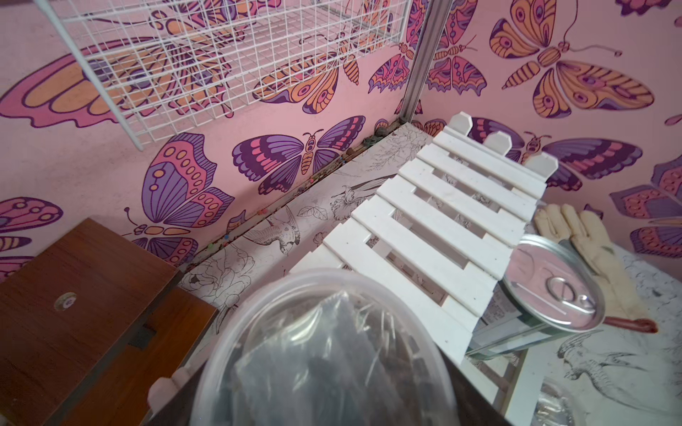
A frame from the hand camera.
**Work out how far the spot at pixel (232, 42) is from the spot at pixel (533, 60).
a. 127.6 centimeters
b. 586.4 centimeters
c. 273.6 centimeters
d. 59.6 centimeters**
d.

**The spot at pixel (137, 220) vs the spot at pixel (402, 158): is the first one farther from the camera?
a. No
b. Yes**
a.

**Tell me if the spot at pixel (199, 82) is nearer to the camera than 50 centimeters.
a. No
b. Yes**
b.

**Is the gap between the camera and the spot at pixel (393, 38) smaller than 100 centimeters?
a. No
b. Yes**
b.

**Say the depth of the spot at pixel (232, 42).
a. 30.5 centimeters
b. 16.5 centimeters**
a.

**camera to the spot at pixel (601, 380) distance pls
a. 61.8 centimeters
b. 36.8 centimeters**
b.

